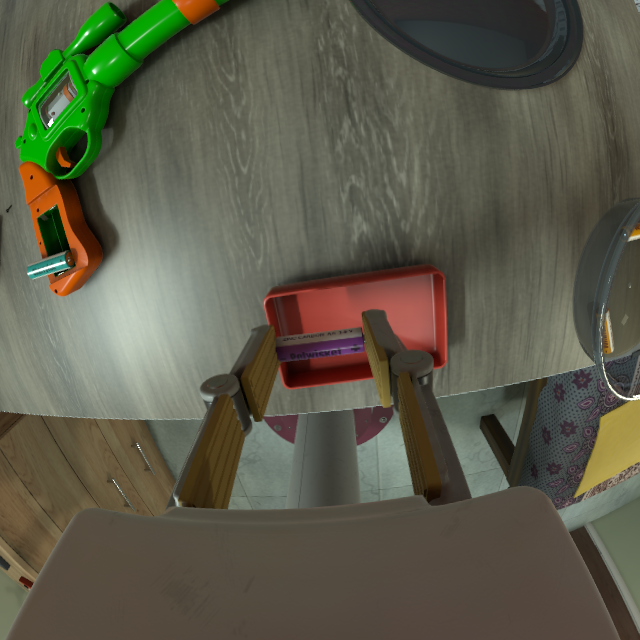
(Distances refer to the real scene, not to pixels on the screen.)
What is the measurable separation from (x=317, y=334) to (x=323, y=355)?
12 millimetres

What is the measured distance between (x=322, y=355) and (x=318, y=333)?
1.2 cm

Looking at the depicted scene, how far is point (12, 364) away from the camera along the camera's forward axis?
0.29m

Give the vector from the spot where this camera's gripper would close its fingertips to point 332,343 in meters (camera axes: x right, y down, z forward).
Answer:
(0.007, -0.004, 0.008)

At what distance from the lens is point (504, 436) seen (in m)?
1.01

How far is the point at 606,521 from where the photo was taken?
4.776 ft

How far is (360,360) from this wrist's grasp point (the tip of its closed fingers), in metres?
0.10

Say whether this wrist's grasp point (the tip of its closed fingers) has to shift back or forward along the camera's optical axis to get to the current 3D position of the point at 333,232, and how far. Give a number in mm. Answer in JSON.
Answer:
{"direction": "forward", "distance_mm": 57}

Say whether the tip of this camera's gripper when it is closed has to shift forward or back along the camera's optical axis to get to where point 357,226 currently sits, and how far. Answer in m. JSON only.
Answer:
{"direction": "forward", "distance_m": 0.055}

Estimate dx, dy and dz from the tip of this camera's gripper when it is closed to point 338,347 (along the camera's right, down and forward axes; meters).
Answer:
(0.010, -0.002, 0.008)

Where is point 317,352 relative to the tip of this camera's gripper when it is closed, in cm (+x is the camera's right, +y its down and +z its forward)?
(-0.1, 0.1, 1.0)

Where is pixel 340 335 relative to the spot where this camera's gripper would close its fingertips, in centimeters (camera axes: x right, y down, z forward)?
(1.1, -0.8, 0.9)

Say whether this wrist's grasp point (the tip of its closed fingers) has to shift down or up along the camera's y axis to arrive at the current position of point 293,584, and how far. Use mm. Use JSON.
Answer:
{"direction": "down", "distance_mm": 21}

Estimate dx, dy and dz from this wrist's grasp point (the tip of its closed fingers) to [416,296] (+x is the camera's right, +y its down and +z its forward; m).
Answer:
(0.072, -0.034, 0.068)

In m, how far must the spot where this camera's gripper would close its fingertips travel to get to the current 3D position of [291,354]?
0.02

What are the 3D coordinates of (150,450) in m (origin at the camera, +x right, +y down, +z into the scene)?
(-0.696, 0.536, 1.166)

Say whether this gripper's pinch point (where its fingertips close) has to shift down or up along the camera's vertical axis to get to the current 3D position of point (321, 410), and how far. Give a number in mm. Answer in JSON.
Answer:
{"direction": "down", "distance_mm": 63}

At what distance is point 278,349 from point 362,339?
0.05 metres

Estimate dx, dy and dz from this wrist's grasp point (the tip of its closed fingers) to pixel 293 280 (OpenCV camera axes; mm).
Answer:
(-19, -46, 71)

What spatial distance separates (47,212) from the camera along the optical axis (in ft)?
0.67
